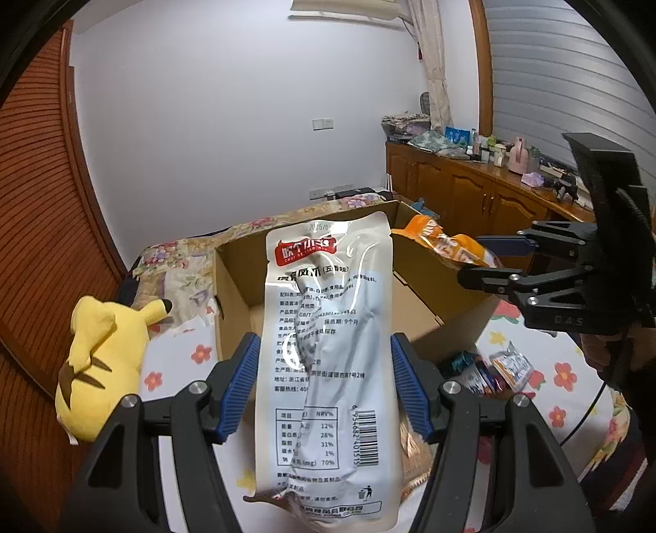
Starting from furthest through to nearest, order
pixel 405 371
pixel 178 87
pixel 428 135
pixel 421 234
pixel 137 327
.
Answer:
pixel 428 135
pixel 178 87
pixel 137 327
pixel 421 234
pixel 405 371

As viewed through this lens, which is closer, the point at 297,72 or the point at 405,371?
the point at 405,371

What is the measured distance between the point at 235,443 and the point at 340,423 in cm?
22.6

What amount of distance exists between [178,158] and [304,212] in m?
1.135

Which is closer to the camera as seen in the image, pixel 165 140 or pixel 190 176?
pixel 165 140

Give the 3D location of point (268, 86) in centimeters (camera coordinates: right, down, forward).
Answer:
(-42.3, -137.1, 145.2)

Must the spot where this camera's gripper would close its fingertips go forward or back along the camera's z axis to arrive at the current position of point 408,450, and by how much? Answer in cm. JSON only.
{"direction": "forward", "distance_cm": 6.8}

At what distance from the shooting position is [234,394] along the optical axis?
0.249 ft

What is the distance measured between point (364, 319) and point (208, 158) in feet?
6.416

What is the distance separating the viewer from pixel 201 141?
1.513m

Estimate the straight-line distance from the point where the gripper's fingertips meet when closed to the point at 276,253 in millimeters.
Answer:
56

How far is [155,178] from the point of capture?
1.507 meters

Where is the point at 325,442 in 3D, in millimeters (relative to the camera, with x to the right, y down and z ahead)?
(0, 65, 81)

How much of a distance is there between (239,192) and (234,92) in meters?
0.807

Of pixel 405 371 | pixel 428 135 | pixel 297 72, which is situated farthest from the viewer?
pixel 428 135

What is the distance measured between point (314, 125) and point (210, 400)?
208.0 cm

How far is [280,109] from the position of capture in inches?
62.70

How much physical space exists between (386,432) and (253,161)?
78.78 inches

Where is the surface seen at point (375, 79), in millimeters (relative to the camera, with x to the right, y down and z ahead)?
(422, -1639, 1649)

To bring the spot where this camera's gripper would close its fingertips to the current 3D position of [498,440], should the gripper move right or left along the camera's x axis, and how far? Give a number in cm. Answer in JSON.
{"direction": "right", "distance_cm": 5.7}

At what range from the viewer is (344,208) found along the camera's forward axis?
53.19 inches

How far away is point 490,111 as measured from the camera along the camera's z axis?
50.58 inches

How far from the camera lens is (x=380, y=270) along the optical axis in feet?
0.410

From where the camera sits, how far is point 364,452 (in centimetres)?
8.0

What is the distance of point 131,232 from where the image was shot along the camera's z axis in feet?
5.361

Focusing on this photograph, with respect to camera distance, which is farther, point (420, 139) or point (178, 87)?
point (420, 139)

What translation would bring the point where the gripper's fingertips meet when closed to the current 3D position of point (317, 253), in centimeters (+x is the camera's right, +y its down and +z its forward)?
(-0.4, -4.5, 0.4)
